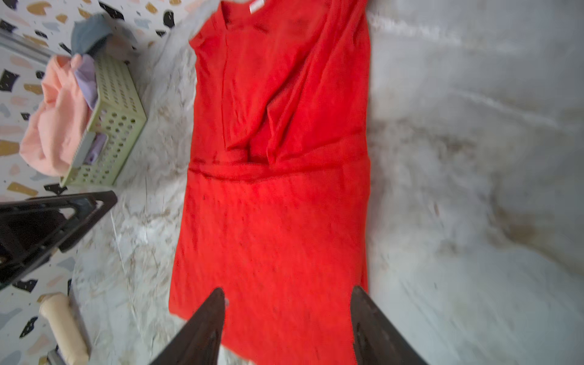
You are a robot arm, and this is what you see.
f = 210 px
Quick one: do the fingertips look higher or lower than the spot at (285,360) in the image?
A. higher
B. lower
A

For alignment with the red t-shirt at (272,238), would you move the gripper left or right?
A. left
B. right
A

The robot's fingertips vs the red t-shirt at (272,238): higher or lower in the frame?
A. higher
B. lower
B

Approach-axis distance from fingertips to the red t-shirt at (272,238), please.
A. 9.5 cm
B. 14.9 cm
A

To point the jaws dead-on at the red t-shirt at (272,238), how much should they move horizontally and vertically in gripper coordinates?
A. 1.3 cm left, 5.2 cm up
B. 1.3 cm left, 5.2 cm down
B

